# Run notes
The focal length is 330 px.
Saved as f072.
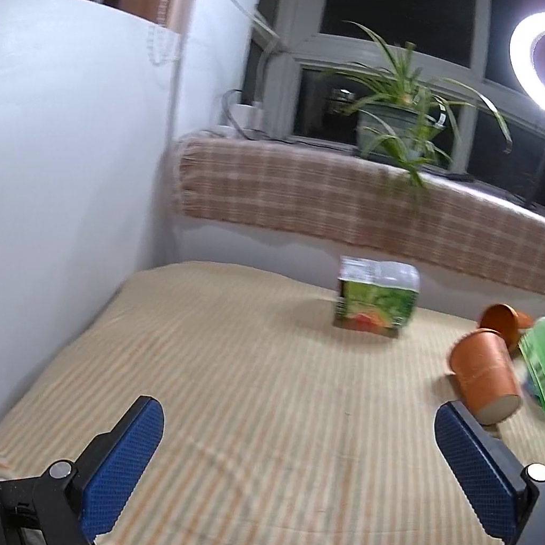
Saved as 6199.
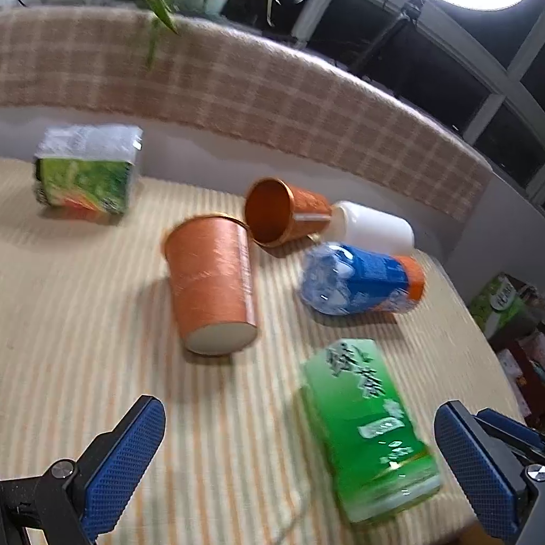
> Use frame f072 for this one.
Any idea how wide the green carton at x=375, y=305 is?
It's about 10 centimeters across.
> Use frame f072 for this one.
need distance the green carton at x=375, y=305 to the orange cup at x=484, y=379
Close to 16 centimeters.
